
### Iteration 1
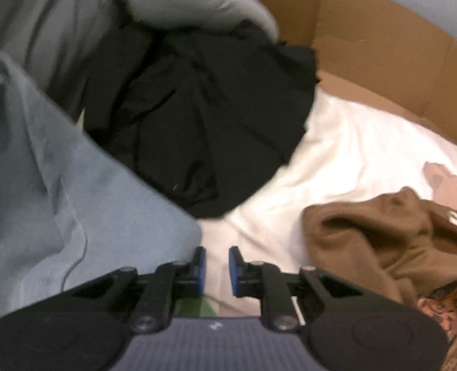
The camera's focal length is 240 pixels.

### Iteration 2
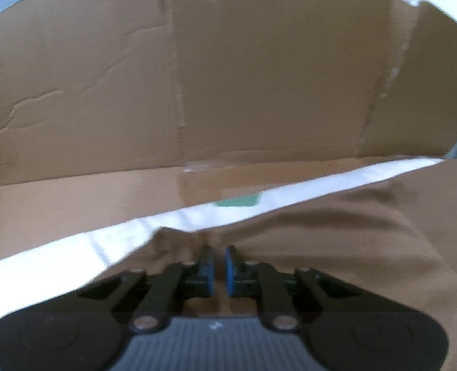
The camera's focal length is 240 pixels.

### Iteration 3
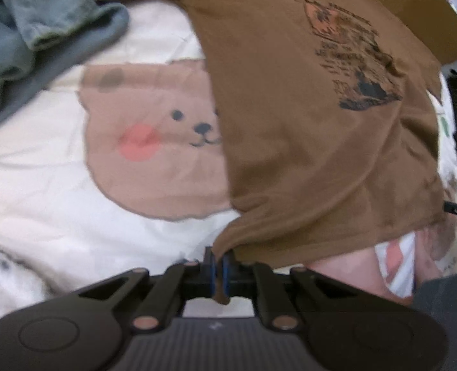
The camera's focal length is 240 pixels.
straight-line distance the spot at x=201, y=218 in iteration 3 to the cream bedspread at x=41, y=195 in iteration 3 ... 128 mm
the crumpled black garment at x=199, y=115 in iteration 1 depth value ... 208 mm
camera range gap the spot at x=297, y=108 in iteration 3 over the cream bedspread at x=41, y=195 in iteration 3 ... 61 mm
